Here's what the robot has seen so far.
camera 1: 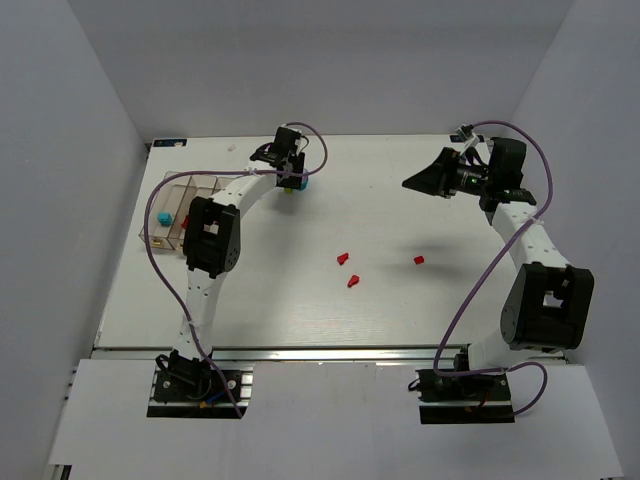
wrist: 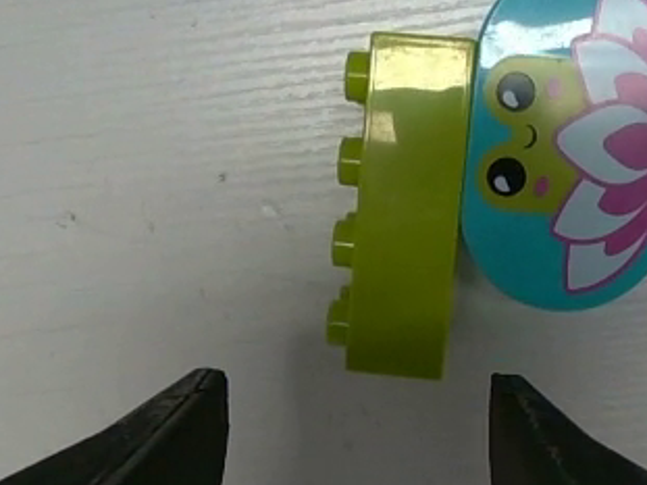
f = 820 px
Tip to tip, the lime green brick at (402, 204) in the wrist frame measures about 6.3 cm.
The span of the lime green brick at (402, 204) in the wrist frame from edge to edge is 1.9 cm.
